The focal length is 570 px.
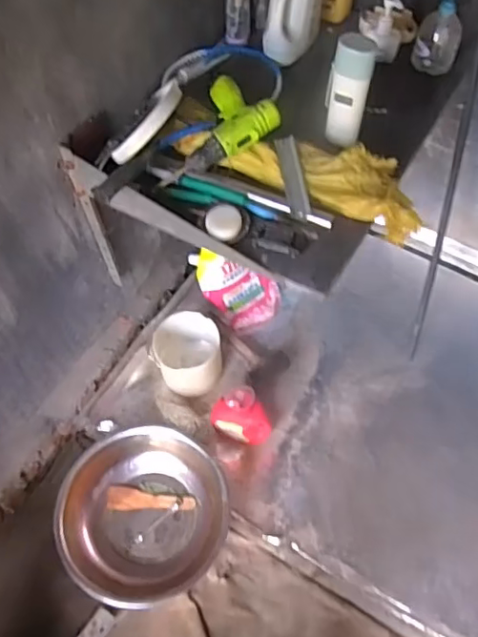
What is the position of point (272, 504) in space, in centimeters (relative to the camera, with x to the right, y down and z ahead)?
(7.6, 42.5, 128.4)

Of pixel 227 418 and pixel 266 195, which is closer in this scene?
pixel 266 195

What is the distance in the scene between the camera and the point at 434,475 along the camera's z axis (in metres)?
1.329

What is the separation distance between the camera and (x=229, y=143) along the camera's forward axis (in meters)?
0.966

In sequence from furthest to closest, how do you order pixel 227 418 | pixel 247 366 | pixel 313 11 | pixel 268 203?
pixel 247 366, pixel 227 418, pixel 313 11, pixel 268 203

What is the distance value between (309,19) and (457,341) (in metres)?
0.833

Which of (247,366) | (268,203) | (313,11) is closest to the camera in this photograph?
(268,203)

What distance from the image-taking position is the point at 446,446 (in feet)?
4.454

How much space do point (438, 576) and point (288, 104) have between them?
1.108 meters

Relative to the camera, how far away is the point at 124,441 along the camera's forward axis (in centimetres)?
131.1

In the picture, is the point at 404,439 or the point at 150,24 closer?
the point at 150,24

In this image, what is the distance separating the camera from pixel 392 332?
1.475 meters

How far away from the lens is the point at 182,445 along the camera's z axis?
49.85 inches

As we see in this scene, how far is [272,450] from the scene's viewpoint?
1.345 m

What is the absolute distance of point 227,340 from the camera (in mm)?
1486

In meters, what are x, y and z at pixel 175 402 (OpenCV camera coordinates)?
(-0.160, 0.212, 1.425)

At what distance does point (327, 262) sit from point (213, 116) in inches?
13.68

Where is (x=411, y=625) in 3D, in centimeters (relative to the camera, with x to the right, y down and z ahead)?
(35.4, 62.9, 114.0)

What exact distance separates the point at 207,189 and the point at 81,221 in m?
0.266

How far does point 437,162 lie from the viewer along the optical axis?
142.2 centimetres

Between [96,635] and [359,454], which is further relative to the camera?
[359,454]

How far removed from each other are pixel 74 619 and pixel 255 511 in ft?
1.405

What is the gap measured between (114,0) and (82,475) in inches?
36.45
